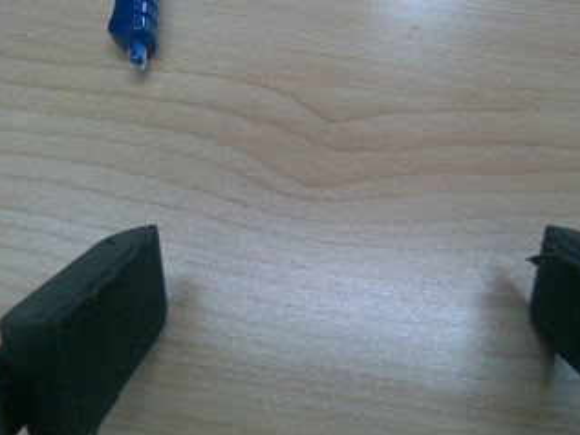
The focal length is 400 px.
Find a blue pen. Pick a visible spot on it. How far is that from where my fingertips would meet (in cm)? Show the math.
Where the fingertips would meet: pixel (343, 242), depth ≈ 11.2 cm
Blue pen: pixel (128, 28), depth ≈ 13.4 cm
Forward = object depth − fingertip depth = 13.4 − 11.2 = 2.2 cm
Right of the fingertips ≈ -7.1 cm
Down from the fingertips ≈ -7.1 cm
Distance = √(forward² + right² + down²) = √(2.2² + (-7.1)² + (-7.1)²) = 10.3 cm
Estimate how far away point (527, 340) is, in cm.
9.6
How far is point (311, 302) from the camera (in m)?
0.101
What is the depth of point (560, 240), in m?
0.079
